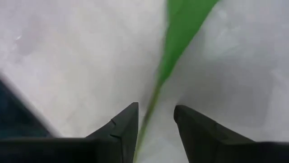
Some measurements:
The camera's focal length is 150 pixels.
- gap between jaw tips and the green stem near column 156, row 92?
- 0.011m
